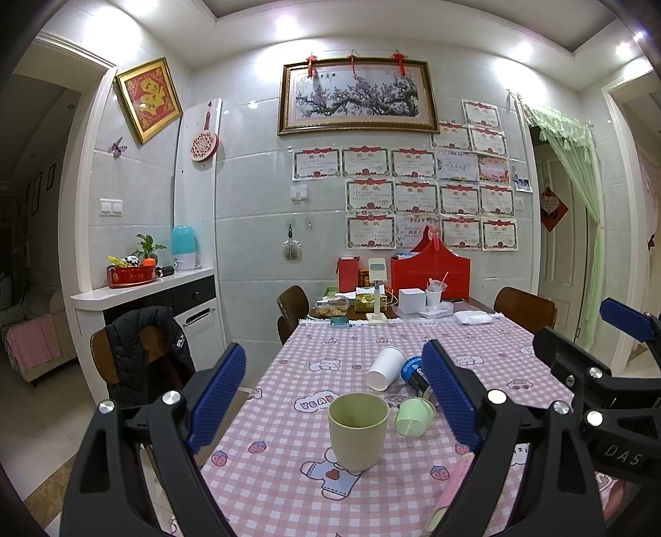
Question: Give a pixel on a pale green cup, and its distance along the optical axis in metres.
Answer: <357, 430>, 0.26m

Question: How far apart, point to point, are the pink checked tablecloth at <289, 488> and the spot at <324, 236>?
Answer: 1.29m

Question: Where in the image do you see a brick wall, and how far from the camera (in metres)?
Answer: I can't find the brick wall in this picture.

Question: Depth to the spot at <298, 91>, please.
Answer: 1.30m

